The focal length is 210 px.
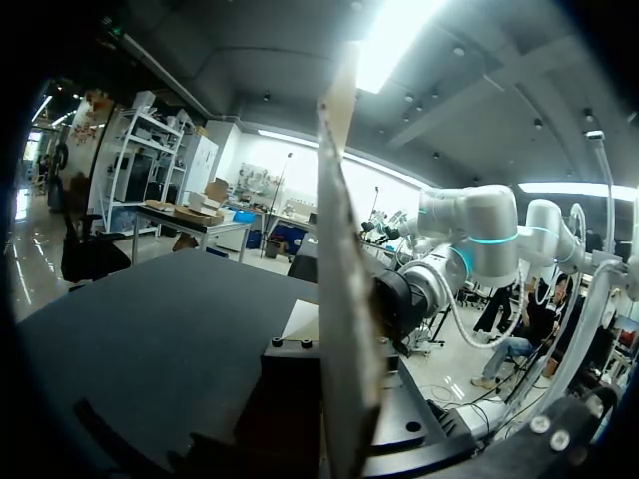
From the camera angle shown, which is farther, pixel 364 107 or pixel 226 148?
pixel 226 148

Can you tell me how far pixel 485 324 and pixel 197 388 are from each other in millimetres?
3434

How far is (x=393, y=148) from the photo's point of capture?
417.6 centimetres

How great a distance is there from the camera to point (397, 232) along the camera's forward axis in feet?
4.841

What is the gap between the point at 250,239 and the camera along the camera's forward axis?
393.0 cm

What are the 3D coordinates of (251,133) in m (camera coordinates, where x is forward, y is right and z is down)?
(4.201, -1.836, -2.688)

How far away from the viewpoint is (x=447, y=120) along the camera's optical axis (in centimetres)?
272.8

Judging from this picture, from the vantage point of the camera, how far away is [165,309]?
304 mm

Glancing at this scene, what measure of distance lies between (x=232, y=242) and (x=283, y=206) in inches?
65.39

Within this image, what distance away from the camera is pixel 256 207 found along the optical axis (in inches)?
170.58

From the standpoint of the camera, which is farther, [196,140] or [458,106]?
[196,140]

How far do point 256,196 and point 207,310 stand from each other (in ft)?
14.742

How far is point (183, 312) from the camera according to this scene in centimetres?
32.4

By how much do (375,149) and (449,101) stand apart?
2470 mm

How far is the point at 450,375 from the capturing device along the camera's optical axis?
142.2 centimetres

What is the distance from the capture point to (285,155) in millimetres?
4438

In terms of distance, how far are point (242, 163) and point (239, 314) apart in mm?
4773

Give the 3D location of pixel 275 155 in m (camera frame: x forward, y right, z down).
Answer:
(4.403, -1.238, -2.112)

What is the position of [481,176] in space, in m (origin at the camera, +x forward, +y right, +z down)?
(4.188, 3.975, -1.846)

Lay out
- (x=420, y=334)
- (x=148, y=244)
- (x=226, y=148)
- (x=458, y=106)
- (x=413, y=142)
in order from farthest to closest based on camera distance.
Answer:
(x=413, y=142) > (x=226, y=148) > (x=148, y=244) > (x=458, y=106) > (x=420, y=334)

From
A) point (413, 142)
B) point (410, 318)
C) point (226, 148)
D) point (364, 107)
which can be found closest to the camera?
point (410, 318)

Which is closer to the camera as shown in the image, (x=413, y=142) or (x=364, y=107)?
(x=364, y=107)

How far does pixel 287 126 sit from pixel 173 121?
2.429 meters
